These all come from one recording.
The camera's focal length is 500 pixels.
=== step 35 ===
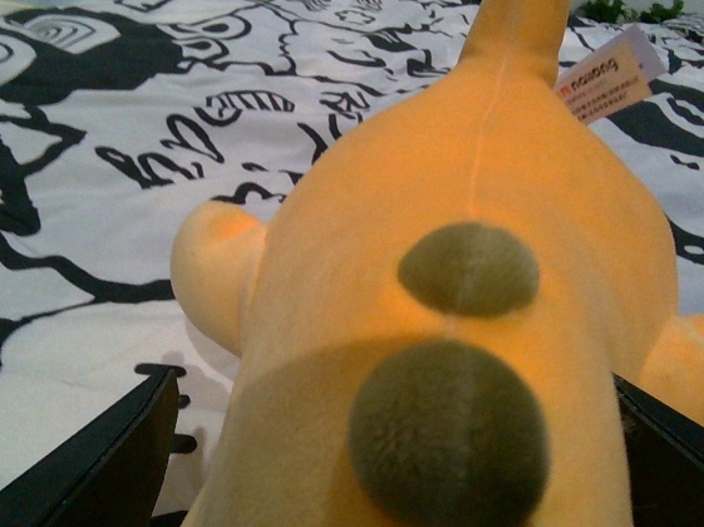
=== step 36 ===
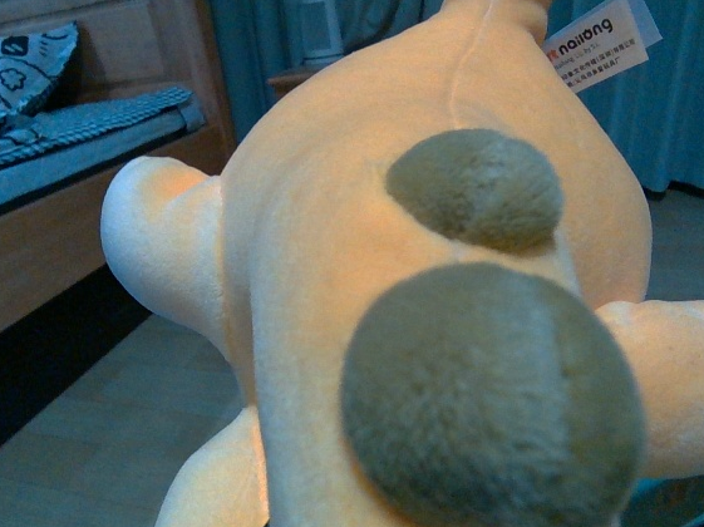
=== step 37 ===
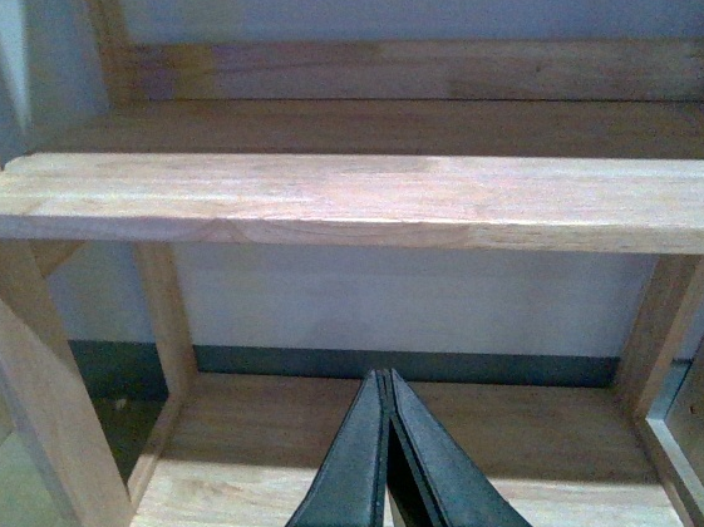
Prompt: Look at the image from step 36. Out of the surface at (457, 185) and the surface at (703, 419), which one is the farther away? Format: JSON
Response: {"value": "surface at (703, 419)"}

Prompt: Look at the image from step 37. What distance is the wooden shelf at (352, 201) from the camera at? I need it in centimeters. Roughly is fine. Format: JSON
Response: {"value_cm": 30}

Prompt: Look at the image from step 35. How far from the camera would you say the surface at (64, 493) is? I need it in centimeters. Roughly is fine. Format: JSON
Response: {"value_cm": 7}

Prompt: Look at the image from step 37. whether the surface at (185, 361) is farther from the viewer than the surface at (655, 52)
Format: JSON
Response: {"value": true}

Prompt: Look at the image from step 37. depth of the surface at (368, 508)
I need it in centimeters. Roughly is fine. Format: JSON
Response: {"value_cm": 6}

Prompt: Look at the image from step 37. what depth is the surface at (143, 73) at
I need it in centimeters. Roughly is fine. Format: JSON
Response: {"value_cm": 52}

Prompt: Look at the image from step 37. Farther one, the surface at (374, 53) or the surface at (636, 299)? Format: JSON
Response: {"value": "surface at (636, 299)"}

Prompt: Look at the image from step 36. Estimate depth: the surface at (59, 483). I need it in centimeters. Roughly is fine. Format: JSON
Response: {"value_cm": 85}

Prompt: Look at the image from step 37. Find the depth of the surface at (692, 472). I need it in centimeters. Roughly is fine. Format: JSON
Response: {"value_cm": 61}

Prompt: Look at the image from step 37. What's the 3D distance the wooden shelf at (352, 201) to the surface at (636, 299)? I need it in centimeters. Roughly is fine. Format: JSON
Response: {"value_cm": 51}

